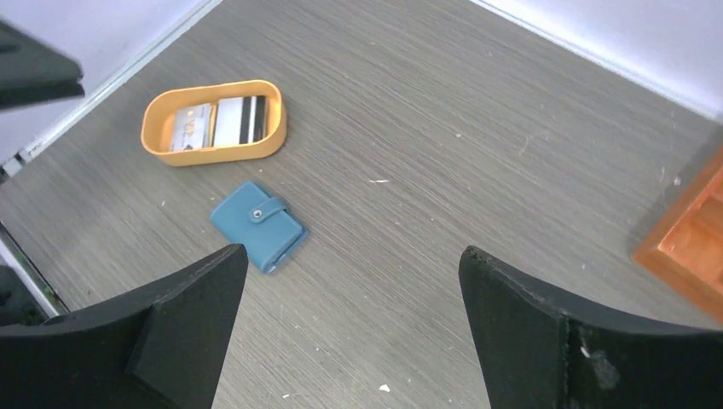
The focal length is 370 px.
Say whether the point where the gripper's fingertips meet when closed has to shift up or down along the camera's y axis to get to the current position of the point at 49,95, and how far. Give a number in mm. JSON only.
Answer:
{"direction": "up", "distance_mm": 121}

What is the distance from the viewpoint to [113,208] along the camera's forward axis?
49.8 centimetres

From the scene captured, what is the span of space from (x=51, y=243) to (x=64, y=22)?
0.32 m

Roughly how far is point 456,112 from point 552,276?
0.788 ft

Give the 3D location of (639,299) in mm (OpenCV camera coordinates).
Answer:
(304, 98, 394)

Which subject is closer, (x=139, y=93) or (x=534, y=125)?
(x=534, y=125)

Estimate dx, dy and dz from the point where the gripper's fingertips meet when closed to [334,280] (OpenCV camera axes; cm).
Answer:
(-2.3, 6.6, 28.4)

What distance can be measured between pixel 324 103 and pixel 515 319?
47.4cm

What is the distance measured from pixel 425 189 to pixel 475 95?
0.16 metres

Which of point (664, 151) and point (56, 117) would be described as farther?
point (56, 117)

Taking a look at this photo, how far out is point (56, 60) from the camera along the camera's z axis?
26.3 centimetres

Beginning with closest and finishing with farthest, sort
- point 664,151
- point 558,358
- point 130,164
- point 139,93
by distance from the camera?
point 558,358 < point 664,151 < point 130,164 < point 139,93

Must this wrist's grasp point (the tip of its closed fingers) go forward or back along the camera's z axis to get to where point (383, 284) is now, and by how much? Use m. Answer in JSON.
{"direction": "forward", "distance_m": 0.278}

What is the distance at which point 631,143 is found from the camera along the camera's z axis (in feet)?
1.51

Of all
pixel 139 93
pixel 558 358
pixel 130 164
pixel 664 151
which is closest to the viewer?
pixel 558 358

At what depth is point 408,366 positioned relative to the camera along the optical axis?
0.39 meters

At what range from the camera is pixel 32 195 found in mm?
519

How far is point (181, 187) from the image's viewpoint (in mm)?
499

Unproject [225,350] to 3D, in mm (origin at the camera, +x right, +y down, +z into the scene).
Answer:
(-46, 50, 129)

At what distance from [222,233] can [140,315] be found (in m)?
0.39

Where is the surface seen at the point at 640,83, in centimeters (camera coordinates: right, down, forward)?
(38.1, -16.8, 49.0)

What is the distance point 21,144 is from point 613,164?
85.4 cm

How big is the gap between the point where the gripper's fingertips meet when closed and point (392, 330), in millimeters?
287

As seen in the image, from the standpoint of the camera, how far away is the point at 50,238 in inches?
19.34

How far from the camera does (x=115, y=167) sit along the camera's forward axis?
0.52 m

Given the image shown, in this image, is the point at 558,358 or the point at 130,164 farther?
the point at 130,164

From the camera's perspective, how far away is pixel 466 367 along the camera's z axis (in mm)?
387
